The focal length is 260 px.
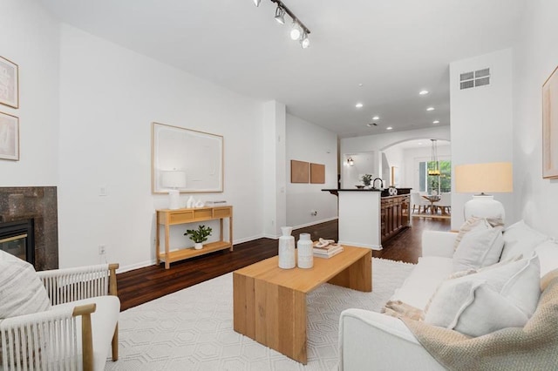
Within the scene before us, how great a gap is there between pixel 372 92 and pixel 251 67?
94.0 inches

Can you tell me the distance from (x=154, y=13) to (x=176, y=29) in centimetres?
29

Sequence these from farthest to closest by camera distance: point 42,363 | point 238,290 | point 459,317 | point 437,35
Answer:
point 437,35, point 238,290, point 42,363, point 459,317

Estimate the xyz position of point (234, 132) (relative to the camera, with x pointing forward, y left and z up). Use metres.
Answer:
(4.78, 0.82, 0.99)

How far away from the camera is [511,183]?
2.31 metres

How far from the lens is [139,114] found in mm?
3402

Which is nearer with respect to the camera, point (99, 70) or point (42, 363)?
point (42, 363)

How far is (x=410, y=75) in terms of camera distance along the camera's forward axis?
4035mm

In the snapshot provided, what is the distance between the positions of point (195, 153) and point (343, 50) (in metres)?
2.60

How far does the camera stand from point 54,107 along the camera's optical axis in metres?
2.62

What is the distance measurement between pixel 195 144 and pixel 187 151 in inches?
7.8

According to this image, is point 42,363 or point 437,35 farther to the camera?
point 437,35

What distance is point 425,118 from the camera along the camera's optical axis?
21.3ft

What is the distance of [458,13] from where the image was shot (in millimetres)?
2592

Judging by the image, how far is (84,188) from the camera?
2.89 metres

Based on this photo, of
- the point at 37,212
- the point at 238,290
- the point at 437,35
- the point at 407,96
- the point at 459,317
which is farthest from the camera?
the point at 407,96

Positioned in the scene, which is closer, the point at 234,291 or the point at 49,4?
the point at 234,291

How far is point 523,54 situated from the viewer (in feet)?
8.68

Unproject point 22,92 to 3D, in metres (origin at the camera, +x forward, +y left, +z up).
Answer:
(2.21, 2.23, 0.81)

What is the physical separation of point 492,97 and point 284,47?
2.81 m

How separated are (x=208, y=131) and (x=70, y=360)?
3642 mm

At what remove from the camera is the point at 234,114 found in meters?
4.79

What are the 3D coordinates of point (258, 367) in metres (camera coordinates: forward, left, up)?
(1.55, 0.12, -1.11)
